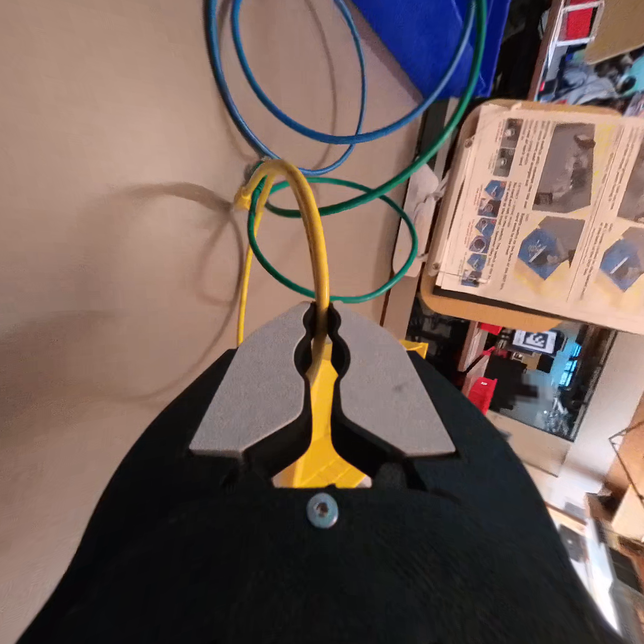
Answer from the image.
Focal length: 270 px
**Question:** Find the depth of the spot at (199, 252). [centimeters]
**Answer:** 24.5 cm

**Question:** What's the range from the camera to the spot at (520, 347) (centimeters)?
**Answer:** 223.9 cm

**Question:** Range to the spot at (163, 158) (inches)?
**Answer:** 8.1 in

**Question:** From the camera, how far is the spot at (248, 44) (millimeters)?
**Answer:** 233 mm

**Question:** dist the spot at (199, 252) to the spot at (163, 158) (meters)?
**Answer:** 0.073 m

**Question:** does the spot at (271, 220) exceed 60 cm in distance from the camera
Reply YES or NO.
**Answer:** NO

